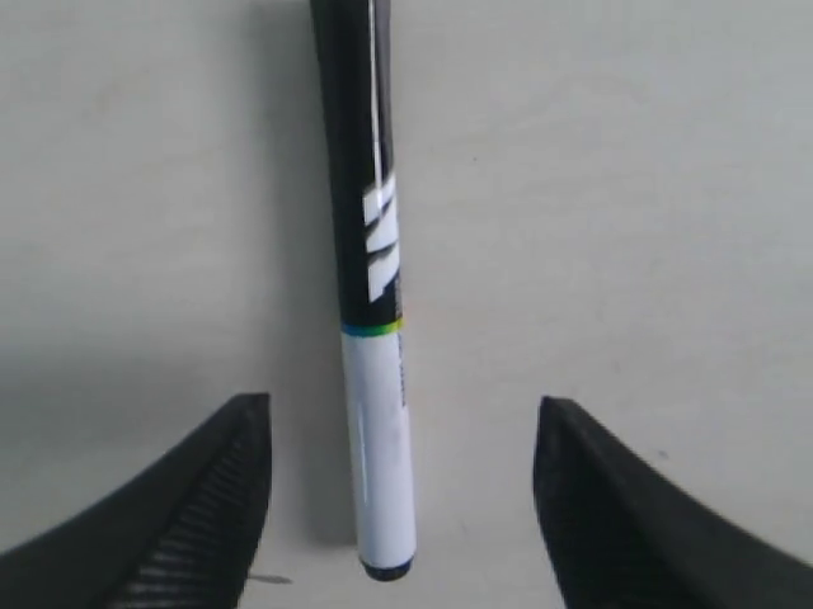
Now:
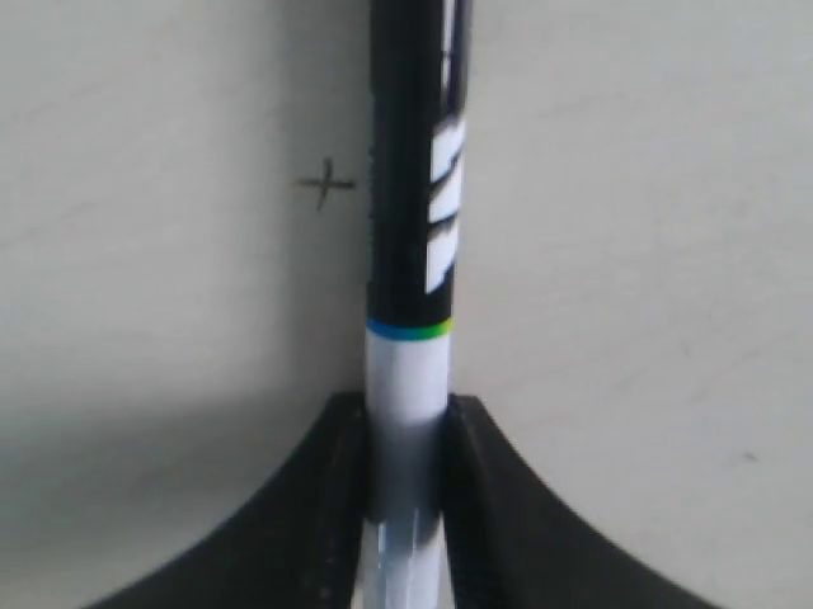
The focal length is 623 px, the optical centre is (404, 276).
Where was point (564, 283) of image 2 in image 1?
[521, 306]
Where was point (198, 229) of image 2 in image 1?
[261, 249]
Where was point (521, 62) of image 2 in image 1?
[498, 150]
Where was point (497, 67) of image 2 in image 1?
[482, 152]
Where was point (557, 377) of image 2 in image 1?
[512, 377]
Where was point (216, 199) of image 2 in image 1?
[277, 228]
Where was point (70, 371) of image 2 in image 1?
[147, 350]
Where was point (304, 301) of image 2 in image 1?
[331, 307]
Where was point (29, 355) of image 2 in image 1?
[118, 336]
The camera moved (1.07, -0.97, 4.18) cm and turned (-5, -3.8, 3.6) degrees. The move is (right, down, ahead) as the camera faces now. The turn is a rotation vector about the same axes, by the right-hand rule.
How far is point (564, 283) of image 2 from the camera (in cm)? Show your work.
In image 1: (521, 306)
Lens distortion: small
Corrected for the turn = (521, 306) rotated by (5, 3.8, -3.6) degrees = (564, 243)
Parallax in y = 243 − 283 = -40 px
Pixels from centre = 243 − 276 = -33 px
Depth = (focal length × move down − pixels from centre × move ahead) / parallax = (623 × (-0.97) − (-33) × 4.18) / (-40) = (-604.31 − (-137.94)) / (-40) = -466.37 / (-40) = 11.7 cm
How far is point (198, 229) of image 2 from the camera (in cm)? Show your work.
In image 1: (261, 249)
Lens distortion: small
Corrected for the turn = (261, 249) rotated by (5, 3.8, -3.6) degrees = (300, 203)
Parallax in x = 300 − 198 = 102 px
Pixels from centre = 300 − 404 = -104 px
Depth = (focal length × move right − pixels from centre × move ahead) / parallax = (623 × 1.07 − (-104) × 4.18) / 102 = (666.61 − (-434.72)) / 102 = 1101.33 / 102 = 10.8 cm
